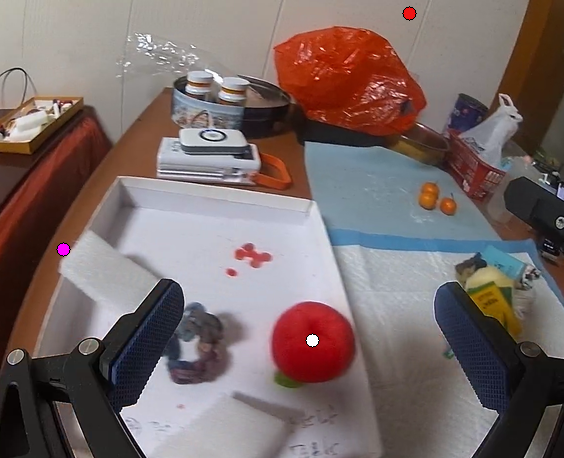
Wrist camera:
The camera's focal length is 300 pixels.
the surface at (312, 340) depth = 215 mm
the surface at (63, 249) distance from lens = 268 mm
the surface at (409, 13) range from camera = 617 mm
